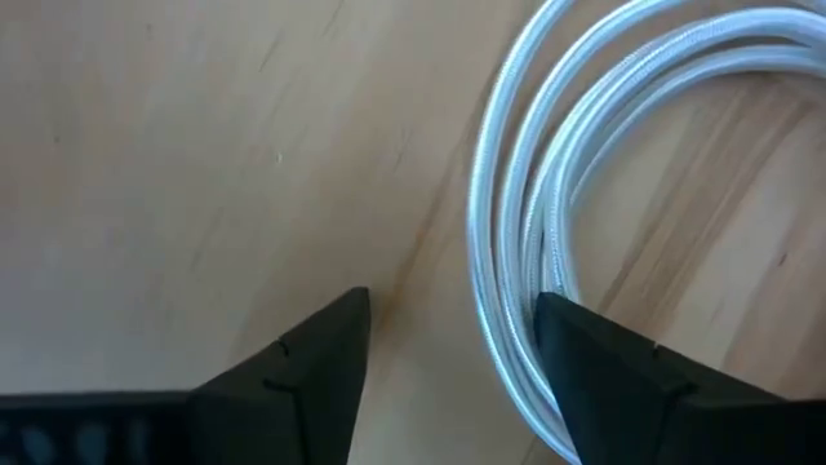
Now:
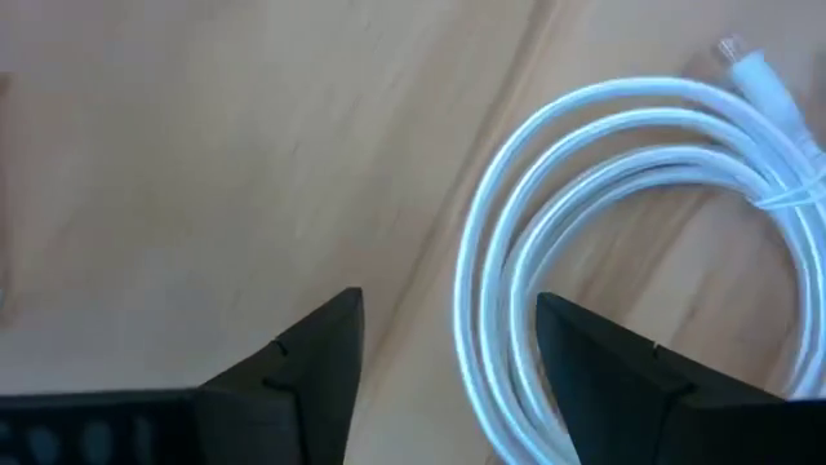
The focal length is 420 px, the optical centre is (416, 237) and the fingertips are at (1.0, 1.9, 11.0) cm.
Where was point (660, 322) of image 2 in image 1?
[739, 274]
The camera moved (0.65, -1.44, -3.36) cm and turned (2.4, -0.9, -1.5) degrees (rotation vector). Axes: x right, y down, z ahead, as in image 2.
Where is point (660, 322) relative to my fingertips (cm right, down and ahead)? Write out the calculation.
In image 1: (739, 274)
Lens distortion: small
With the camera's turn undone = (739, 274) rotated by (-2.4, 0.9, 1.5) degrees = (750, 301)
Parallax in x = 750 - 660 = 90 px
Pixels from centre = 750 - 416 = 334 px
Depth = (focal length * move right - pixels from centre * move ahead) / parallax = (420 * 0.65 - 334 * (-3.36)) / 90 = (273 - (-1122.24)) / 90 = 1395.24 / 90 = 15.5 cm
Right of the camera = (x - centre x) * depth / focal length = (660 - 416) * 15.5 / 420 = 9.0 cm
Down from the camera = (y - centre y) * depth / focal length = (322 - 237) * 15.5 / 420 = 3.1 cm
From the fingertips = (right, down, depth) - fingertips = (9.0, 3.1, 15.5) - (1.0, 1.9, 11.0) = (8.0, 1.2, 4.5) cm
Between the fingers? no
